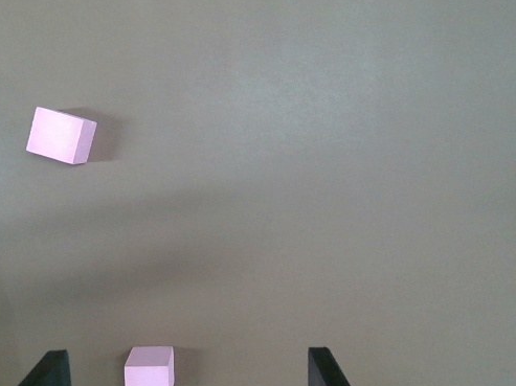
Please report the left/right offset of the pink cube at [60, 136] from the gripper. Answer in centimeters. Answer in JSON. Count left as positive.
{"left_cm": 18.6}
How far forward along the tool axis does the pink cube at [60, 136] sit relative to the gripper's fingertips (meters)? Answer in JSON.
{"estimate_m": 0.369}
